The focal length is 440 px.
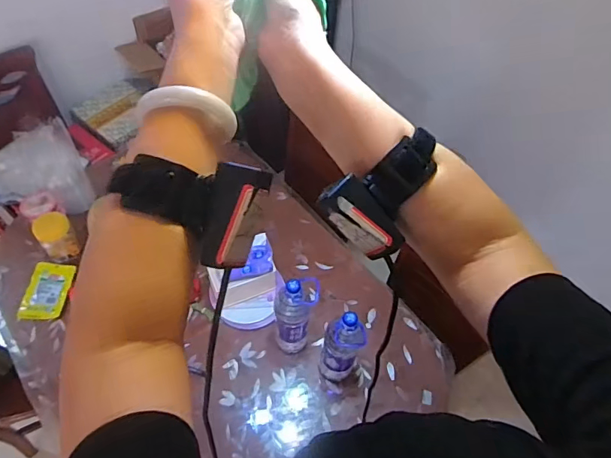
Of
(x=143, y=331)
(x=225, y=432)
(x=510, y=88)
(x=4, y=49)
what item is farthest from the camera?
(x=510, y=88)

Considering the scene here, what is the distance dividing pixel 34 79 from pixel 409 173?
1.64 m

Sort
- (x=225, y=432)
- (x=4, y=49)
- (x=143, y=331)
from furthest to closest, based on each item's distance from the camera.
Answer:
(x=4, y=49) > (x=225, y=432) > (x=143, y=331)

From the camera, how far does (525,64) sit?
1.65 metres

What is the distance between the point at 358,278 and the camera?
1.32 metres

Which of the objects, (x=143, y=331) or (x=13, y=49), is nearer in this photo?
(x=143, y=331)

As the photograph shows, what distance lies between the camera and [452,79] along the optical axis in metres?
1.85

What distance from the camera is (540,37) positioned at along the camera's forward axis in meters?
1.56

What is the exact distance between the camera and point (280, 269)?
1301 mm

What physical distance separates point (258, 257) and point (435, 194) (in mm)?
819

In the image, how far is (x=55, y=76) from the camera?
1.56 meters

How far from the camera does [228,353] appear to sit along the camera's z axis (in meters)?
1.14

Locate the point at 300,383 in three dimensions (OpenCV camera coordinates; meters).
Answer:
(-0.012, 0.391, 1.126)

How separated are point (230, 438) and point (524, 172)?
4.785ft

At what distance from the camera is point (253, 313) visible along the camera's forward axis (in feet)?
3.89

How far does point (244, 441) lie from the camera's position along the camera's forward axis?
1.05 metres

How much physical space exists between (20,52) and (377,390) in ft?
5.09

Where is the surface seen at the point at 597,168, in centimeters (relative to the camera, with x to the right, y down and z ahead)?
(98.9, -20.5, 150.4)

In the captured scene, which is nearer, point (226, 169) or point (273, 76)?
point (226, 169)

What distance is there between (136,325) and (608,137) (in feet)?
5.40

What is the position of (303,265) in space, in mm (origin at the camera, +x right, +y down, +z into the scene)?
(-7, 107, 1305)

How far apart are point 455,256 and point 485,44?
5.407ft
